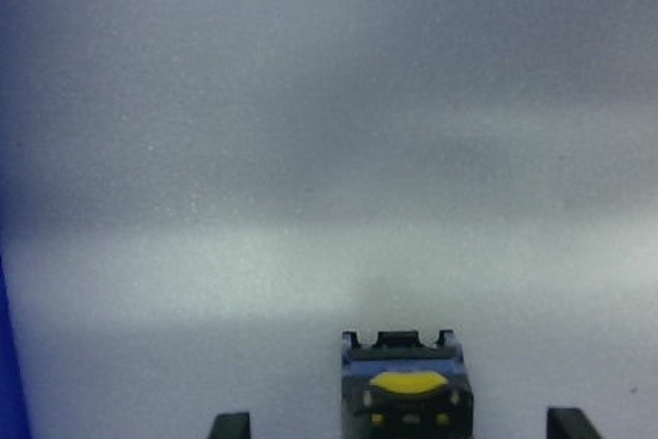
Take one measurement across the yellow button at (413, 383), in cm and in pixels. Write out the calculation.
Physical size ≈ 1.8 cm
Edge pixels: (371, 383), (447, 383)
Apparent size = 447 - 371 = 76 px
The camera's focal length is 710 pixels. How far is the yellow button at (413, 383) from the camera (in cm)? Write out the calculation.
Depth = focal length * physical size / apparent size = 710 * 1.8 / 76 = 16.8 cm
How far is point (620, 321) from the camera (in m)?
0.21
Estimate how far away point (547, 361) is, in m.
0.21
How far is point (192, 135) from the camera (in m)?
0.20
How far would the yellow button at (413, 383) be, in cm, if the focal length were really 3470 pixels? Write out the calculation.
Depth = focal length * physical size / apparent size = 3470 * 1.8 / 76 = 82.2 cm
